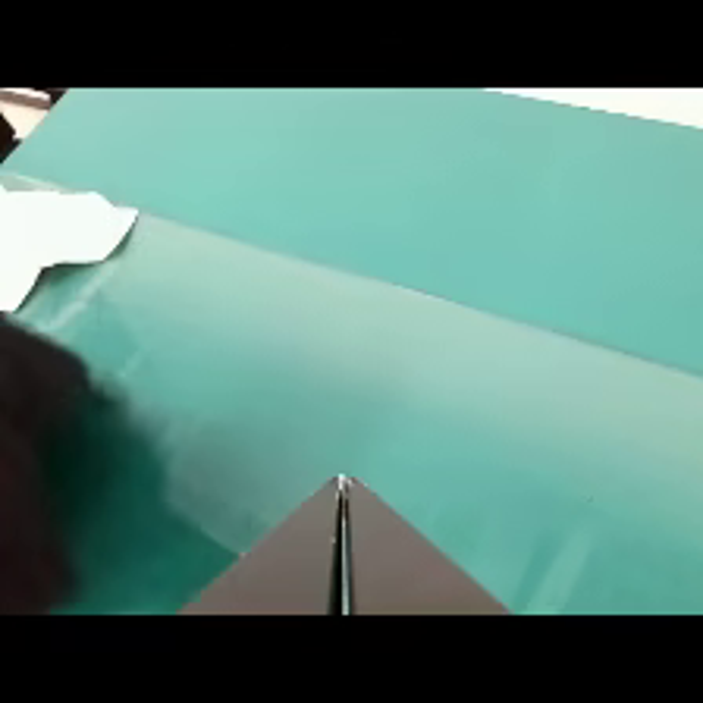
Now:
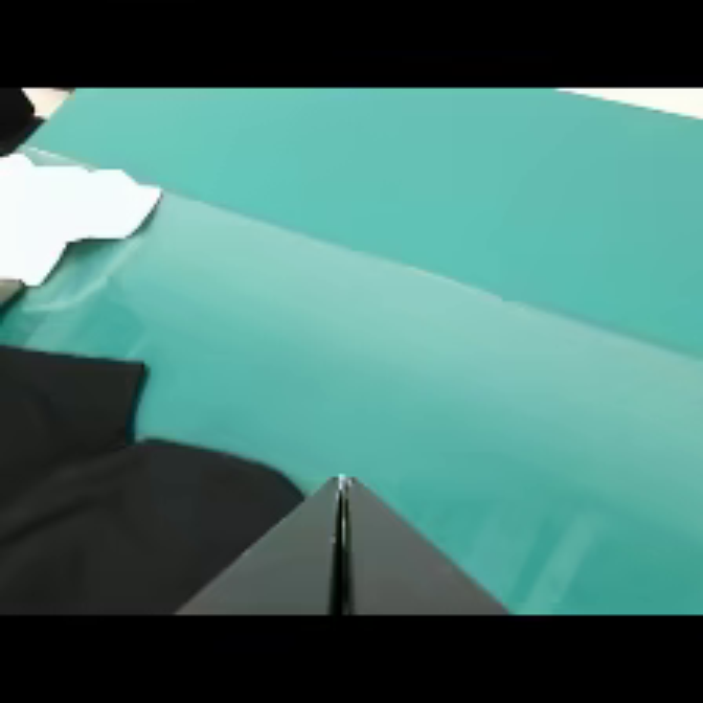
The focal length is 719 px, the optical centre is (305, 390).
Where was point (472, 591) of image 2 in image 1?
on the gripper
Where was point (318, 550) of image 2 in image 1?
on the gripper
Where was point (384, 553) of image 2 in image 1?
on the gripper
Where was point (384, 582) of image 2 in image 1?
on the gripper
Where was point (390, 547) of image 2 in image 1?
on the gripper
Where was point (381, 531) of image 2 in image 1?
on the gripper
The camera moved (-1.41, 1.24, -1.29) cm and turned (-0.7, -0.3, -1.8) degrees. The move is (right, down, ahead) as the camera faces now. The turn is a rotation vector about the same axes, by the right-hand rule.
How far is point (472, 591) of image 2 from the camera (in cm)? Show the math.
Same point in image 1: it moves with the camera, so can't triangulate
Estimated depth ≈ 11.1 cm
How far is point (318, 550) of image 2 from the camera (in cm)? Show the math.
Same point in image 1: it moves with the camera, so can't triangulate
Estimated depth ≈ 12.7 cm
